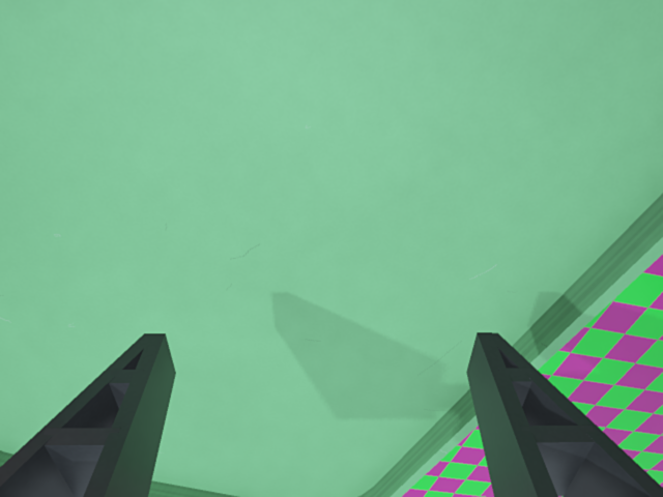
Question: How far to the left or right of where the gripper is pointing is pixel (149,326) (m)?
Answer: 0.052 m to the left

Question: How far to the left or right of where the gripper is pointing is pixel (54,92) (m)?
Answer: 0.056 m to the left

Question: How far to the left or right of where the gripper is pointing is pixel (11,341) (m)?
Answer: 0.095 m to the left

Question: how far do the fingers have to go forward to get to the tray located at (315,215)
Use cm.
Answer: 3.3 cm

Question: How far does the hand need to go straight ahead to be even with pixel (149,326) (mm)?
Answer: 33 mm

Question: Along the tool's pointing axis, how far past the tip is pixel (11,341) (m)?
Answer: 0.033 m

